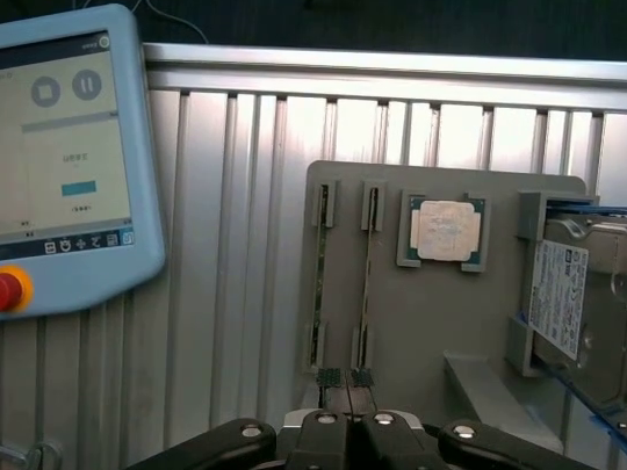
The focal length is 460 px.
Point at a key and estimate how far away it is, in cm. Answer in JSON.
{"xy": [11, 456], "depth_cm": 39.8}
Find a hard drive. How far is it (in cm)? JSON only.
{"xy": [586, 302], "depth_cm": 24.2}
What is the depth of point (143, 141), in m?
0.344
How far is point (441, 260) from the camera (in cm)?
34.7
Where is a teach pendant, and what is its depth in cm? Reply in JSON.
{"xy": [34, 163], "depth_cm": 35.6}
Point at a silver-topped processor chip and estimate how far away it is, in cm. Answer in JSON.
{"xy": [445, 230], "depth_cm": 33.4}
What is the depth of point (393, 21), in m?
1.132
